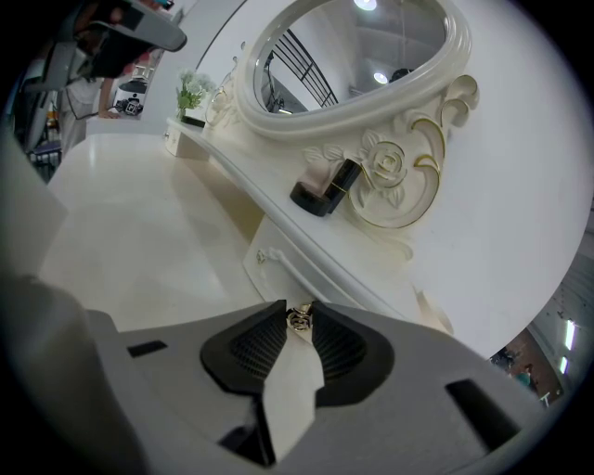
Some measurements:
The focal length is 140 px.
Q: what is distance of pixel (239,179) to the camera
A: I'd say 14.1 centimeters.
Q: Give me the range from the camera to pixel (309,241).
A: I'd estimate 10.4 centimeters.
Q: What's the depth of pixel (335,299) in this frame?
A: I'd estimate 10.0 centimeters.
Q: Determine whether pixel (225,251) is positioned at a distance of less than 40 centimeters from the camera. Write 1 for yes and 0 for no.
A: 1
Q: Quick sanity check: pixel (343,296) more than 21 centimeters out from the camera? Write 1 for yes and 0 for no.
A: 0
